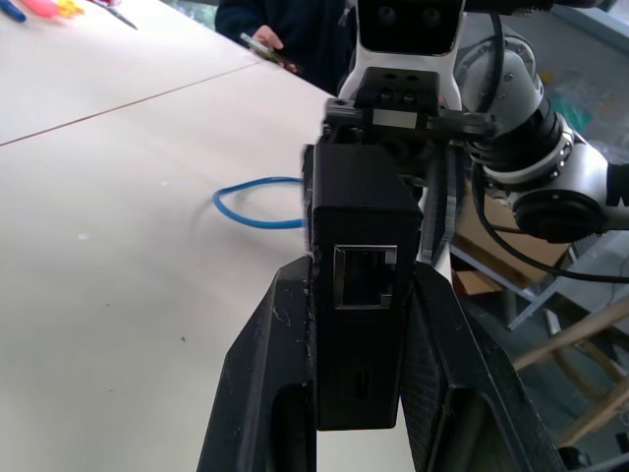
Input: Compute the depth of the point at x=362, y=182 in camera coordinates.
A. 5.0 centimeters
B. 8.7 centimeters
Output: B.
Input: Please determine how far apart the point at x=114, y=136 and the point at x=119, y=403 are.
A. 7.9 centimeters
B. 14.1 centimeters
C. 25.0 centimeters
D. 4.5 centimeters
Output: C.
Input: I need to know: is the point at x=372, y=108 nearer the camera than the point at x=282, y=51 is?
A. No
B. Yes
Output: B.
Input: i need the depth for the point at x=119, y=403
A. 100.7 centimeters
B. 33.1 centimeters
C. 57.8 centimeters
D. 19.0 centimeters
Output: D.
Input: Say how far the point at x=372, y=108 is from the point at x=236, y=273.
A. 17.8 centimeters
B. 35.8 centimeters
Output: A.
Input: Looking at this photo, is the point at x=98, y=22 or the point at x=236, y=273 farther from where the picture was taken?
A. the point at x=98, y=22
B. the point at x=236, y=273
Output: A.
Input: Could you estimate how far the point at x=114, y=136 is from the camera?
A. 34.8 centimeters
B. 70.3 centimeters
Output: A.
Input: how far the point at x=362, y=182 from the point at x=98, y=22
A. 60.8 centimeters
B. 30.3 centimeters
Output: A.
